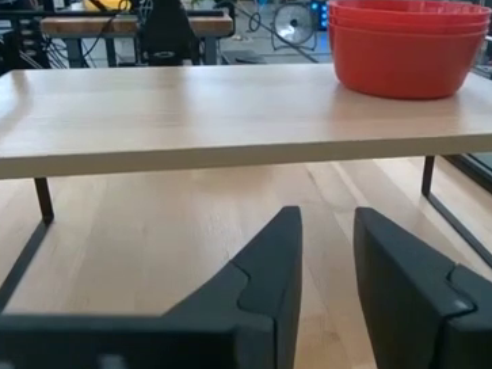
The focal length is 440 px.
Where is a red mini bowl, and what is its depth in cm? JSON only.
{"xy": [404, 67], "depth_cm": 30.6}
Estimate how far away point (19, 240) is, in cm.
38.8
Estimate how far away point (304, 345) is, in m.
0.296
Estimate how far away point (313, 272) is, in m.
0.368
